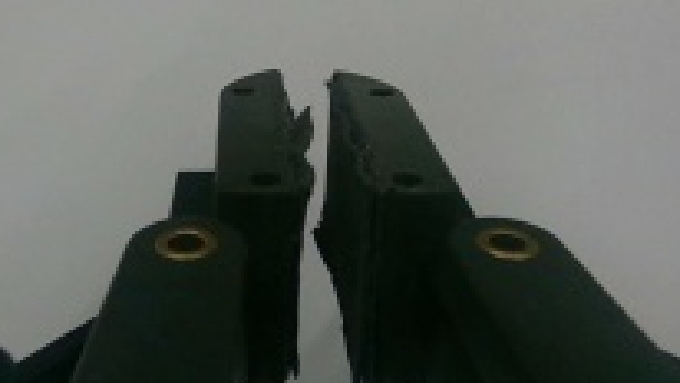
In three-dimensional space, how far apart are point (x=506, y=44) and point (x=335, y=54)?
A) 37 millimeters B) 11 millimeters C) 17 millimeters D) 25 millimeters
A
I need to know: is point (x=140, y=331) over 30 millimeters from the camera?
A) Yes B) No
A
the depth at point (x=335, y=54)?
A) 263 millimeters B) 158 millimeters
B
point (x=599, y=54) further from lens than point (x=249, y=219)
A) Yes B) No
A
